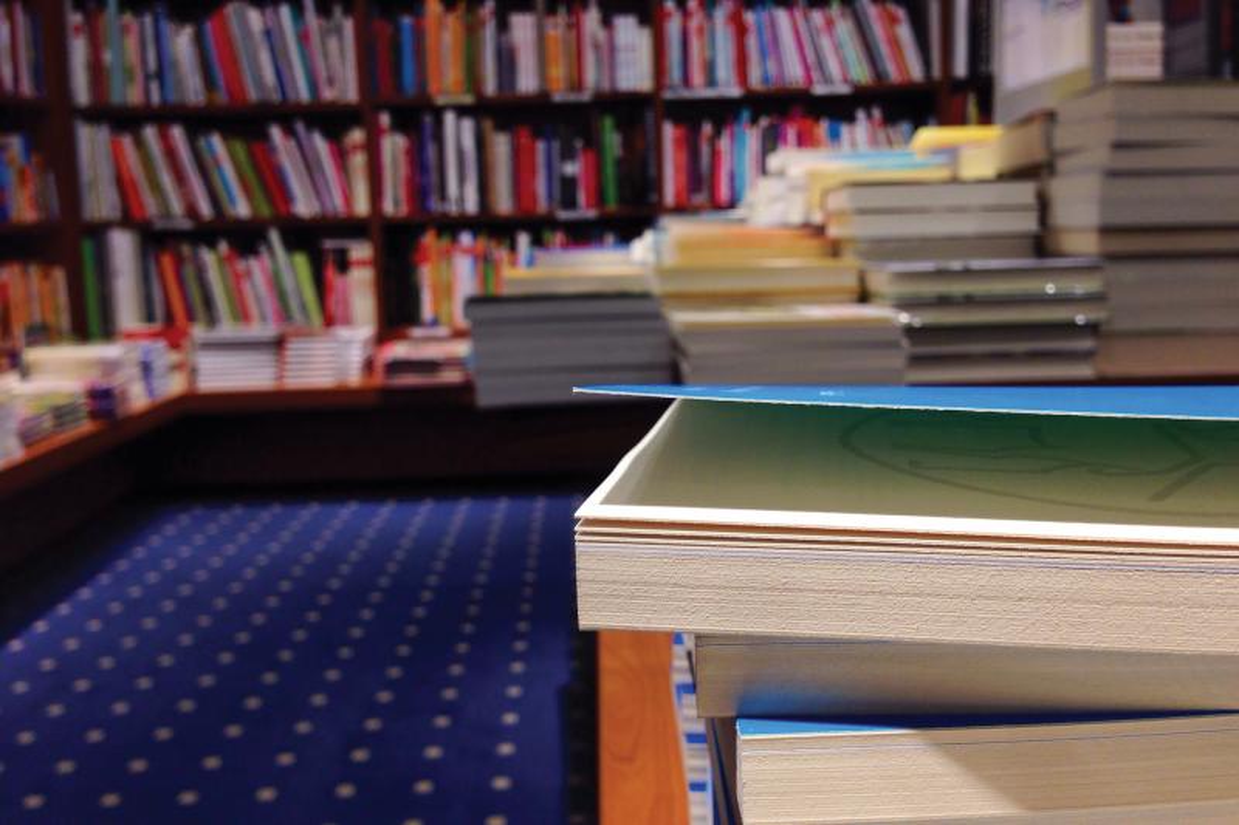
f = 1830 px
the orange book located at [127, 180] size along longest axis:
0.2 metres
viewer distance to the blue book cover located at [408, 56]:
4.3 metres
